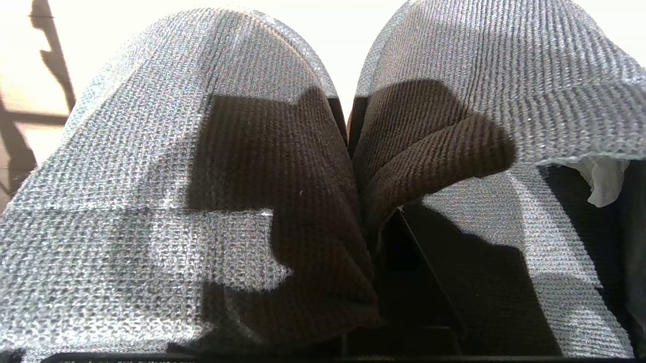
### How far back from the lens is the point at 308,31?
~36.9 cm

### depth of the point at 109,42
~38.5 cm

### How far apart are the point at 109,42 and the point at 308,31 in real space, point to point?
~24.0 cm

